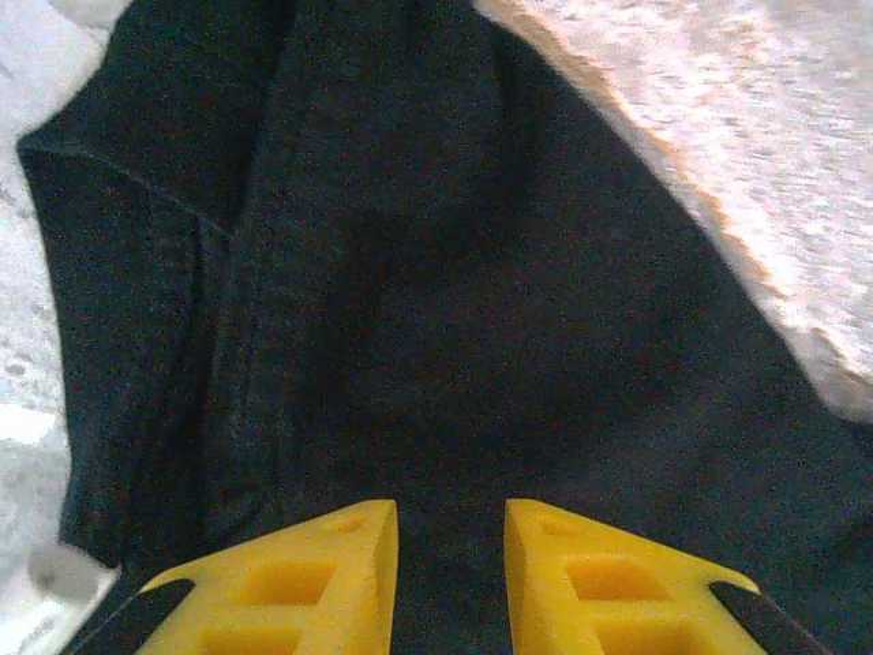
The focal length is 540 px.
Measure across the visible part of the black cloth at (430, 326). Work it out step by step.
True span ≈ 17.1 cm
Endpoints: (60, 326), (768, 326)
Apparent span = 768 − 60 = 708 px
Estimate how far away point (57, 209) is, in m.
0.09
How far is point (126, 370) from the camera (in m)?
0.10
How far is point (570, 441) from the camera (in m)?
0.14
